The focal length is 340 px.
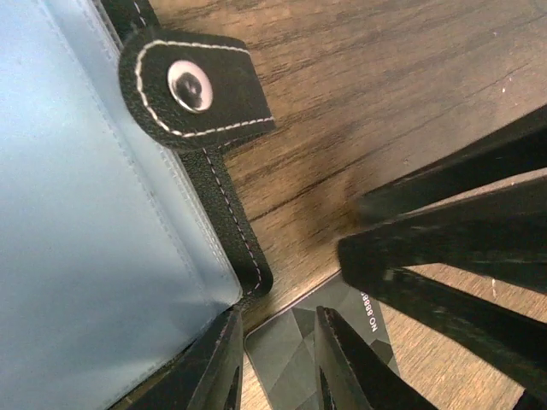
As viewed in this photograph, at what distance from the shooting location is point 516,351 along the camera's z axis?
0.248ft

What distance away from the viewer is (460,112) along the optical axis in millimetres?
151

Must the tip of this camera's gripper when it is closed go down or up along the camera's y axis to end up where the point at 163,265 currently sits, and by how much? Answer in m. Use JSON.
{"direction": "up", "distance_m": 0.021}

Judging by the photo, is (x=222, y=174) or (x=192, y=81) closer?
(x=192, y=81)

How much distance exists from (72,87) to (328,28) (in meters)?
0.082

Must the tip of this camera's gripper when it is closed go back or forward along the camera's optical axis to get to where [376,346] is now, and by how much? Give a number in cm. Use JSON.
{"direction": "forward", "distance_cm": 3.5}

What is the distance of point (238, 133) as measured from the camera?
70 millimetres

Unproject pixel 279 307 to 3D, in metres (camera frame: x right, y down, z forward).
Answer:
(0.001, 0.032, 0.107)

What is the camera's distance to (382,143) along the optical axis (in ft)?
0.415

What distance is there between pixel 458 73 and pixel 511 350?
0.122 meters

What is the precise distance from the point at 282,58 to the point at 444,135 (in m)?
0.085

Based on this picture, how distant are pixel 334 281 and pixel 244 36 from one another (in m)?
0.084

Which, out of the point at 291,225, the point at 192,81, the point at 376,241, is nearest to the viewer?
the point at 192,81

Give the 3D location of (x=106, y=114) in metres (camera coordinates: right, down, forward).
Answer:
(-0.035, -0.019, 0.069)

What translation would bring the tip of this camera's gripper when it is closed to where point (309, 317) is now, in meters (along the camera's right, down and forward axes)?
(0.010, 0.002, 0.018)

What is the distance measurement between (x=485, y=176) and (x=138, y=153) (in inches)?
3.67

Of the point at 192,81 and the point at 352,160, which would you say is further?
the point at 352,160

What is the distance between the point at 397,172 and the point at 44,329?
4.77 inches

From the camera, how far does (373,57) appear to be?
0.400 feet

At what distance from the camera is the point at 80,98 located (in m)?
0.066

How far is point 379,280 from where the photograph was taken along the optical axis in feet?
0.298

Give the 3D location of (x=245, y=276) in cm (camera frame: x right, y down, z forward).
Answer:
(-0.9, 2.0, 9.6)

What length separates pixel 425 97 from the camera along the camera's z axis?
0.138 meters

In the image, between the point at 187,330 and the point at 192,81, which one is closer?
the point at 192,81

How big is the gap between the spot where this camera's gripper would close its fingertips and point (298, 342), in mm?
20

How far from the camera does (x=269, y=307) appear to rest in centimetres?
10.5

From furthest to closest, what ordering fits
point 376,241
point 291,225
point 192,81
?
point 291,225 > point 376,241 > point 192,81
